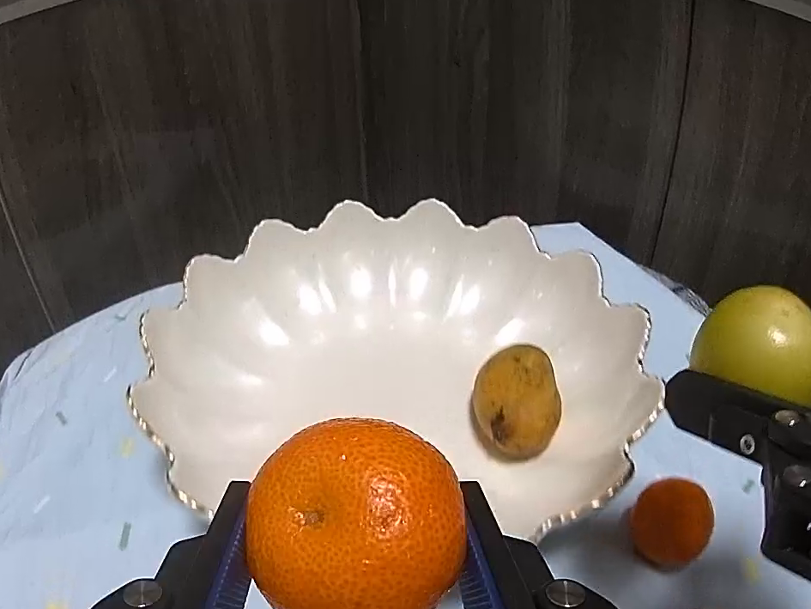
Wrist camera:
Question: If the smaller orange mandarin at column 670, row 521 tows the large round orange mandarin at column 355, row 528 behind it, which way is the pair heading in the image, left or right?
Answer: Right.

Question: If this photo were mirrored horizontally, would the large round orange mandarin at column 355, row 528 appear to the left or right of the brown-spotted yellow oval fruit at column 516, row 404?
Answer: Right.

Question: If this photo were rotated a quarter turn clockwise, would the brown-spotted yellow oval fruit at column 516, row 404 end up above or below the smaller orange mandarin at column 670, row 521?
Answer: Above.

Question: If you moved straight from the lens to each object at the same pace, which trip, to the large round orange mandarin at column 355, row 528 or the brown-spotted yellow oval fruit at column 516, row 404, would be slower?
Answer: The brown-spotted yellow oval fruit.

Question: Treating the picture as a map oriented with south at the top, which is further south: the smaller orange mandarin at column 670, row 521 or the brown-spotted yellow oval fruit at column 516, row 404?
Answer: The brown-spotted yellow oval fruit.

